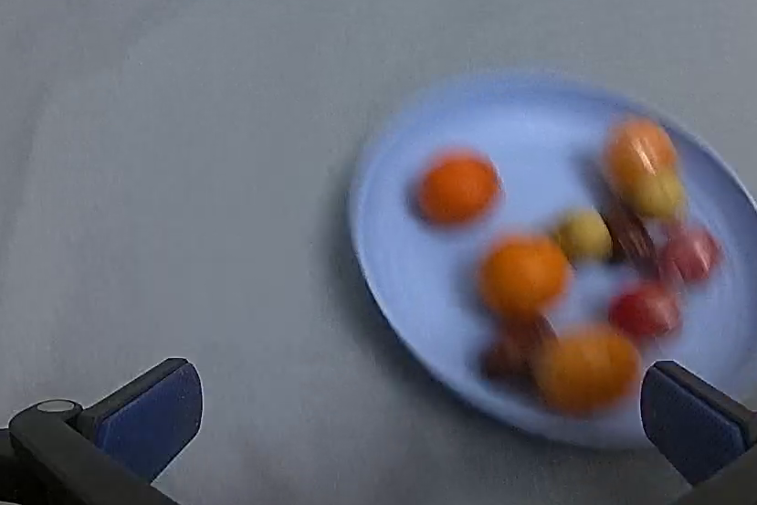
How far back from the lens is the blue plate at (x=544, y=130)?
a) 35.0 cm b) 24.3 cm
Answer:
a) 35.0 cm
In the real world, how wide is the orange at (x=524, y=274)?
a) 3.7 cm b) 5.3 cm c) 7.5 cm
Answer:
a) 3.7 cm
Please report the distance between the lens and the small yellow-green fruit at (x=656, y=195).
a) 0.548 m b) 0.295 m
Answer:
b) 0.295 m
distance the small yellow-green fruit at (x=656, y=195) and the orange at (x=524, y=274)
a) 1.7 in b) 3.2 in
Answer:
b) 3.2 in
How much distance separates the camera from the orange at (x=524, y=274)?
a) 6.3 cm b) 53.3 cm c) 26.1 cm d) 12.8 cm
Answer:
c) 26.1 cm
